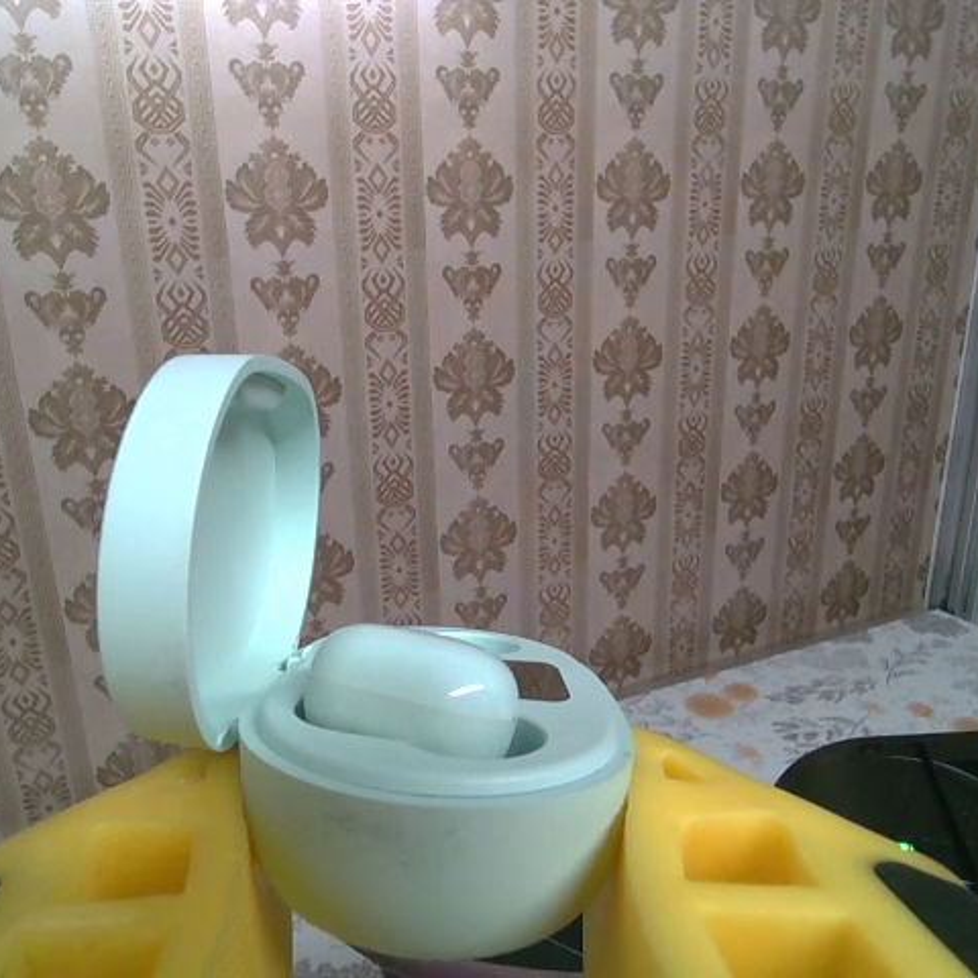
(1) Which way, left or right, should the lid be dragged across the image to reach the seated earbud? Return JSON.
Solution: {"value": "right"}
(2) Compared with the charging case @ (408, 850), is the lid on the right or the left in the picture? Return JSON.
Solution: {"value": "left"}
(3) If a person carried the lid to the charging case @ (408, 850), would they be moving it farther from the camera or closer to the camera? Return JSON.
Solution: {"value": "closer"}
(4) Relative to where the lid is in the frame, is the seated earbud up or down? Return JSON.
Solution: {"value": "down"}
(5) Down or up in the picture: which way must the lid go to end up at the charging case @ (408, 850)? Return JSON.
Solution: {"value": "down"}
